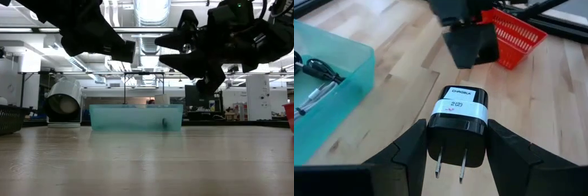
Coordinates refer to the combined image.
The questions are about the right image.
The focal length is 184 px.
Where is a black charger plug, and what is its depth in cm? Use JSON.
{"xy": [457, 128], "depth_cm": 9.0}
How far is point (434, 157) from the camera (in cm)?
10.4
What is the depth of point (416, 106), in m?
0.334
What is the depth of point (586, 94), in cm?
40.4
